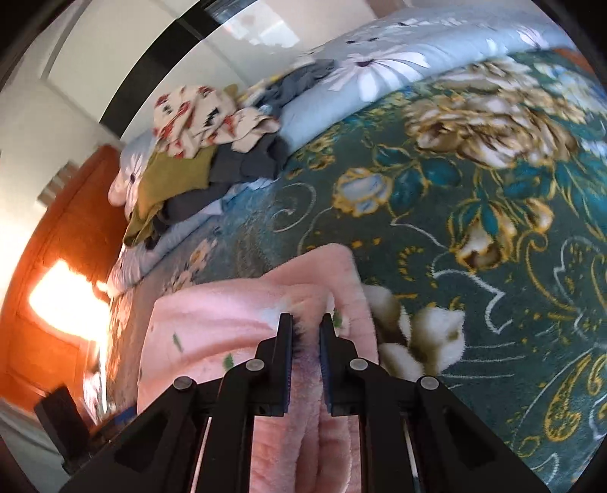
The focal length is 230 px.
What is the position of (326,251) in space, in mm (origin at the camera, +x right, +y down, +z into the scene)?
(18, -8, 177)

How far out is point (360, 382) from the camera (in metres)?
0.072

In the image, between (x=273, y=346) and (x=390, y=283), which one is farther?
(x=390, y=283)

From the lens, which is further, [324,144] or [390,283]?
[324,144]

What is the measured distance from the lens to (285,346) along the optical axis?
0.093 meters

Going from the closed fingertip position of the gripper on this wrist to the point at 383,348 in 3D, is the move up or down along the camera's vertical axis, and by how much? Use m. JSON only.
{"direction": "down", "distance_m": 0.027}

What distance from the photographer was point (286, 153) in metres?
0.347

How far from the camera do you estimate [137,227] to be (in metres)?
0.469

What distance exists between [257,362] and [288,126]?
1.241ft

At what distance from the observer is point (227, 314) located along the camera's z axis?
16.1 cm

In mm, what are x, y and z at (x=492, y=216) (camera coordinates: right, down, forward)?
(153, -37, 140)

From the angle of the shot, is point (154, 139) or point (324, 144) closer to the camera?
point (324, 144)

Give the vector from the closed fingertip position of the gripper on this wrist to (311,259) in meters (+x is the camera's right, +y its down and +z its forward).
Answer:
(0.005, -0.038, 0.049)

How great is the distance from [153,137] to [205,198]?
2.699 ft

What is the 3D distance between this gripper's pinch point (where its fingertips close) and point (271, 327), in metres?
0.026

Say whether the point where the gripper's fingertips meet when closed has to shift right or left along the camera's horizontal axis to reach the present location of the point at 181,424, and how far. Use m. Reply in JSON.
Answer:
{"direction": "left", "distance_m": 0.036}

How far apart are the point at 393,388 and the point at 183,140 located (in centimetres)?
45.7

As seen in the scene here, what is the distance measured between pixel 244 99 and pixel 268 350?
0.499 meters

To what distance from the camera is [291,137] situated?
35.0 cm

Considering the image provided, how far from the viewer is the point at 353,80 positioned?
0.289m

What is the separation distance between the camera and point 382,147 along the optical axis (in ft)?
0.836

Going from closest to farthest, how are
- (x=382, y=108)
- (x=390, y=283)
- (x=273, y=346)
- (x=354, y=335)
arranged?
(x=273, y=346), (x=354, y=335), (x=390, y=283), (x=382, y=108)

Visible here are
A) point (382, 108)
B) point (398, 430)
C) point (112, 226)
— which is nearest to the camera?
point (398, 430)

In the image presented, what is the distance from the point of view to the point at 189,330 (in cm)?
17.9

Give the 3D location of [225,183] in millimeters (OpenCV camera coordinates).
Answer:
(-134, -136, 372)

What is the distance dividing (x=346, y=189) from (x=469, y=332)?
20.1 cm

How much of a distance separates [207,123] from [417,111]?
13.83 inches
